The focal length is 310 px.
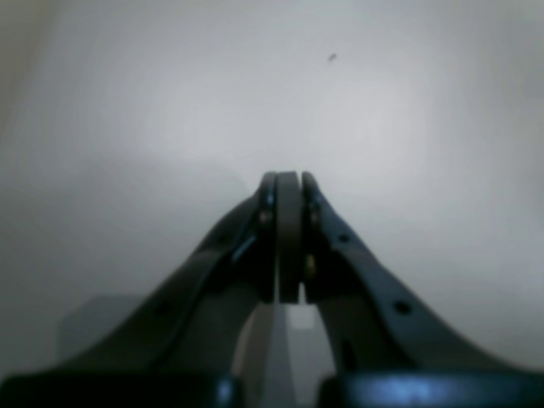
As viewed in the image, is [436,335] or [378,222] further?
[378,222]

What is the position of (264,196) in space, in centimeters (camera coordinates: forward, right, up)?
(10.1, -0.2, 0.2)

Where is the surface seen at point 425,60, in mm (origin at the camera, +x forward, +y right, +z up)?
(133, 68, 64)

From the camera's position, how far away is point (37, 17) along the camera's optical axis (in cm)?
14.2

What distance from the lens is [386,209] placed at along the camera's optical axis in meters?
0.129

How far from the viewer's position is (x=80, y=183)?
13.5cm

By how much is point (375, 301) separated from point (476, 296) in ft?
0.302

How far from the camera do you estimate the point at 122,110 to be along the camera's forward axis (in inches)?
5.38

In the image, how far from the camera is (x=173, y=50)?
0.138m

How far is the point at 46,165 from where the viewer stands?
13.6 centimetres

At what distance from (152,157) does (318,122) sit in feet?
0.239

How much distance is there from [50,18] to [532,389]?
0.656ft

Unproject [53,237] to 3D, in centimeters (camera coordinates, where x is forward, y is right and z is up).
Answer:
(13.4, -9.2, -1.4)

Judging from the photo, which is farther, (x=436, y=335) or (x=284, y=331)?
(x=284, y=331)

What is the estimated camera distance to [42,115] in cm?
13.8

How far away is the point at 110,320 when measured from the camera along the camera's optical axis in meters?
0.130

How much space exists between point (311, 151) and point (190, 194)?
55mm

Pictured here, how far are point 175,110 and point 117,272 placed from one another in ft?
0.240

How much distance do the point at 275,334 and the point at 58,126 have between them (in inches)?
5.07

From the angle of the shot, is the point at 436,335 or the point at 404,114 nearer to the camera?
the point at 436,335

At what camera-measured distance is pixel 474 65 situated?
13.2 centimetres
